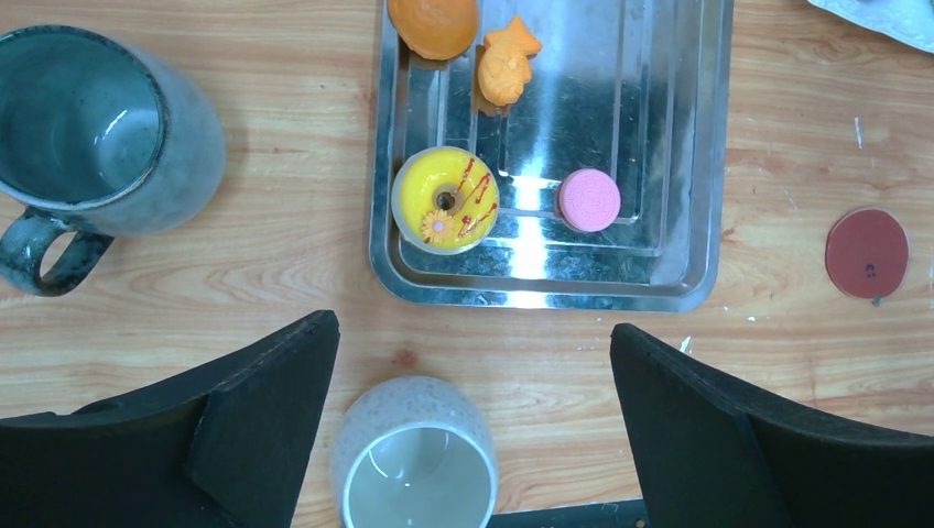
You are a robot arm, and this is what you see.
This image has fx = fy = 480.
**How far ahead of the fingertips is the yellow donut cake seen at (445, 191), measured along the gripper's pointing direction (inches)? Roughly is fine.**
6 inches.

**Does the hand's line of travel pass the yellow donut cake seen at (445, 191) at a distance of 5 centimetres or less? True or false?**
False.

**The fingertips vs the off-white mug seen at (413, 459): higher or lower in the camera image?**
Higher.

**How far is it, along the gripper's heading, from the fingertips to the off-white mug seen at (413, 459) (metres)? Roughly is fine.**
0.02 metres.

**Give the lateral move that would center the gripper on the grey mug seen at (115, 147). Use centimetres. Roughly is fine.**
22 centimetres left.

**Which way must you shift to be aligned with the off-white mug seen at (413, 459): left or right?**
Left.

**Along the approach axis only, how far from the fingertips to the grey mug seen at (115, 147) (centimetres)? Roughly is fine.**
15 centimetres.

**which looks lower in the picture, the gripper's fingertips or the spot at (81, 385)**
The spot at (81, 385).

